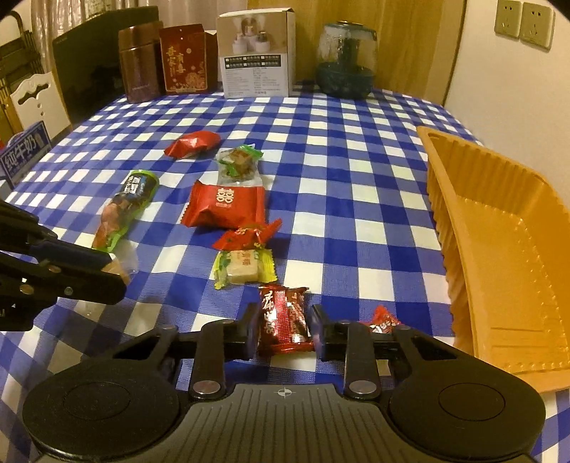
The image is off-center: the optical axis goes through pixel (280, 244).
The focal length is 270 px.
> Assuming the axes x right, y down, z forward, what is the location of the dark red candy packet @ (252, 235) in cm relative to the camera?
(-2.2, -0.8, 19.1)
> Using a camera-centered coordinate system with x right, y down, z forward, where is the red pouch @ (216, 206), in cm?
(-5.4, -3.2, 21.1)
